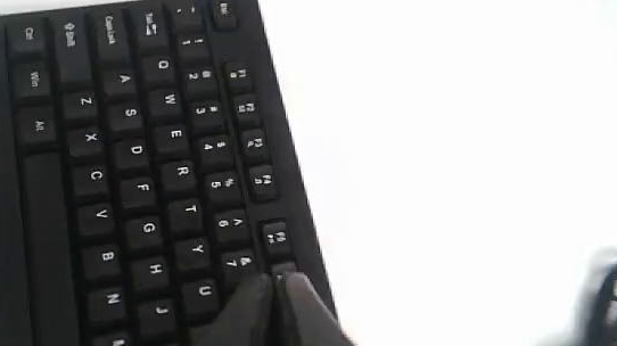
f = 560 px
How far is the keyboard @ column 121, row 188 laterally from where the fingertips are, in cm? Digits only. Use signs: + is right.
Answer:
-6.4
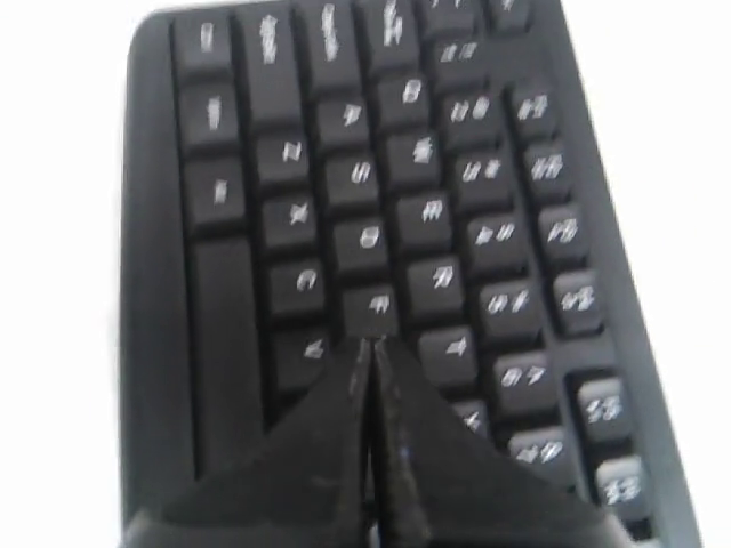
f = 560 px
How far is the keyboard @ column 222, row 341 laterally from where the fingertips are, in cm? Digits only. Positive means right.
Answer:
-3.9
